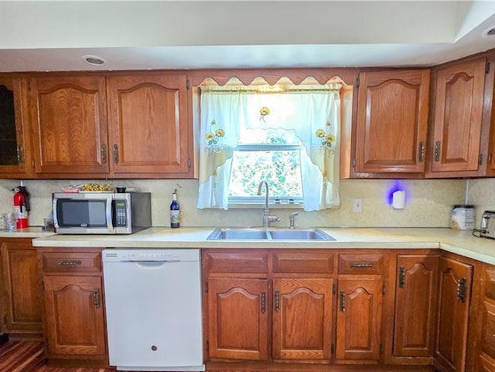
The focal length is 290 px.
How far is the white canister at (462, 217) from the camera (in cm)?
232.6
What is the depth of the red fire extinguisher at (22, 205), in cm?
245.2
